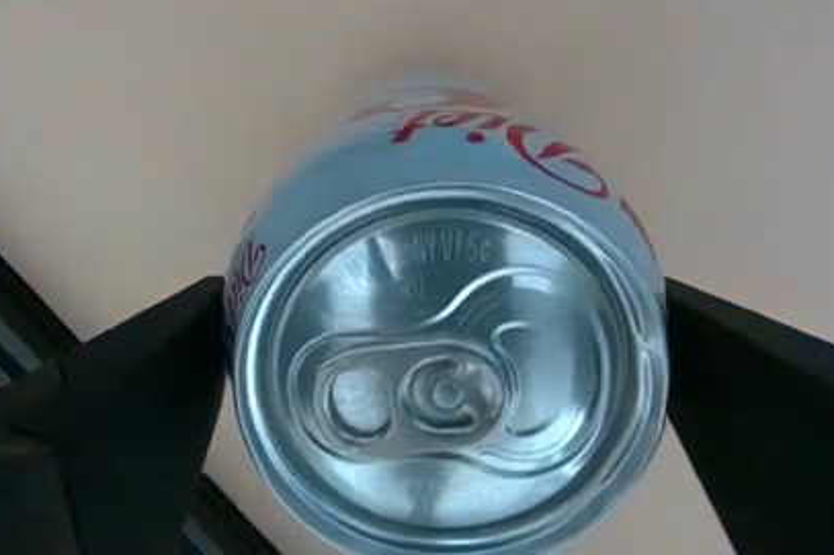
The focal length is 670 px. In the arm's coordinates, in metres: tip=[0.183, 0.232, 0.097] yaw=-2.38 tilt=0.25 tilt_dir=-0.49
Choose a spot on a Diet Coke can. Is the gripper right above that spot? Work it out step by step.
Diet Coke can: pixel (443, 359)
Where the gripper would land: (438, 308)
Gap right in the picture ≈ 0.000 m
Gap up in the picture ≈ 0.001 m
Picture right, in the arm's axes = (cos(yaw), sin(yaw)) = (cos(-2.38), sin(-2.38)) = (-0.724, -0.690)
Picture up, in the arm's axes = (-sin(yaw), cos(yaw)) = (0.690, -0.724)
Move = gap right × picture right + gap up × picture up = 0.000 × (-0.724, -0.690) + 0.001 × (0.690, -0.724) = (0.001, -0.001) m
Target = tip + move = (0.183, 0.232) + (0.001, -0.001) = (0.184, 0.231) m
Distance to move = √(0.001² + (-0.001)²) = 0.001 m
Lined up (within 0.02 m)? 0.001 < 0.02, so yes
